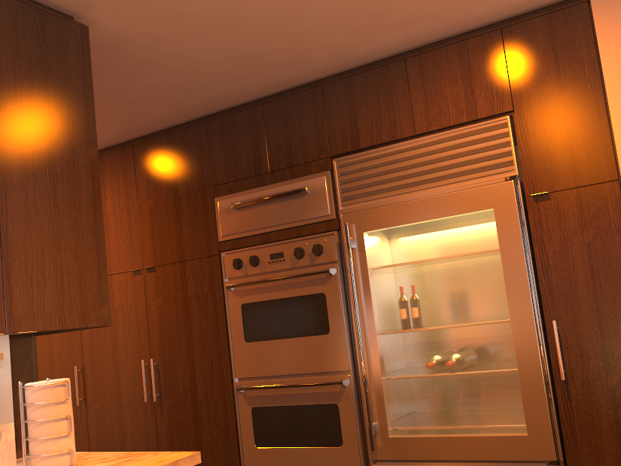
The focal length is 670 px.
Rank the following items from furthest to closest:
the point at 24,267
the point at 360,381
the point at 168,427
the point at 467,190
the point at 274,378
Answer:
the point at 168,427, the point at 274,378, the point at 360,381, the point at 467,190, the point at 24,267

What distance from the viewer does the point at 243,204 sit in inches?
146

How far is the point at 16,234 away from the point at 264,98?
1909mm

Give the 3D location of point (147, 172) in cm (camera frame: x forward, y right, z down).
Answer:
(414, -101, -38)

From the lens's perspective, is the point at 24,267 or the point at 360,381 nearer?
the point at 24,267

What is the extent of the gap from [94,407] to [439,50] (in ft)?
9.89

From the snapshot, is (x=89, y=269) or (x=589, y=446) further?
(x=589, y=446)

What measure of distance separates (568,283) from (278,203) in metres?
1.53

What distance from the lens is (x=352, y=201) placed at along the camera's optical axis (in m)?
3.43

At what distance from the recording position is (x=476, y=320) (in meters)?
3.07

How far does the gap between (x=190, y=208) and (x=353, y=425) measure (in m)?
1.57

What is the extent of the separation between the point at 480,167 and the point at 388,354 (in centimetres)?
100

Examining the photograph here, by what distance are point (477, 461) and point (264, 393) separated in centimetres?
117

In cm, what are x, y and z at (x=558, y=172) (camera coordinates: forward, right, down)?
(293, 108, -27)

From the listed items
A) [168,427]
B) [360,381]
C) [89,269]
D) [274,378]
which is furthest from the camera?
[168,427]

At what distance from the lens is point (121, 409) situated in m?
4.14

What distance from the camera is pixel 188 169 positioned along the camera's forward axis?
3.98 metres

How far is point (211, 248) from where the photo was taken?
3.86 meters

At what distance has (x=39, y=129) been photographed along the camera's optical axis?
7.67 ft

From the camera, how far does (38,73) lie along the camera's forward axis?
2376 millimetres

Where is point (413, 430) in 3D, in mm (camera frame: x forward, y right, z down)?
(3190, 493, 944)

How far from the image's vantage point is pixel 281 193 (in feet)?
11.8

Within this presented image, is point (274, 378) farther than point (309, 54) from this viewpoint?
Yes
